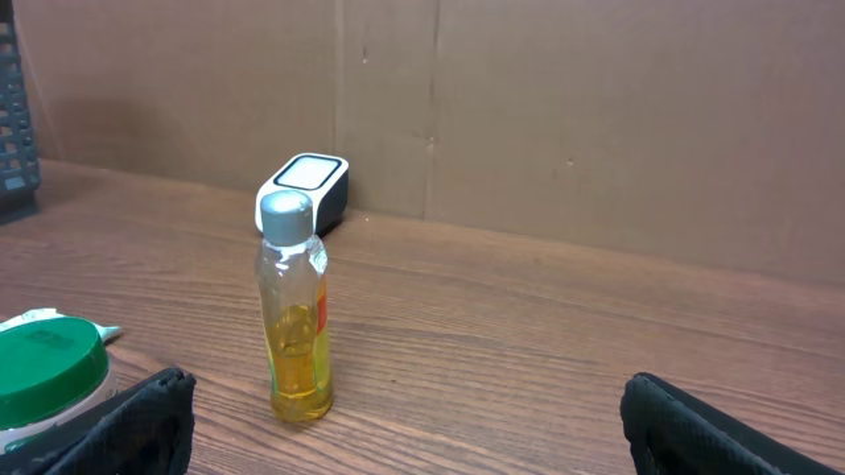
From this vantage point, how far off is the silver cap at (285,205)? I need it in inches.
Approx. 10.0 in
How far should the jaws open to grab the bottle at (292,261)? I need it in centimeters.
Approx. 4.0 cm
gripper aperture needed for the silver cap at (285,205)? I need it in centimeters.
Approx. 3.0 cm
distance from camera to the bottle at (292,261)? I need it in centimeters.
Approx. 26.3 cm
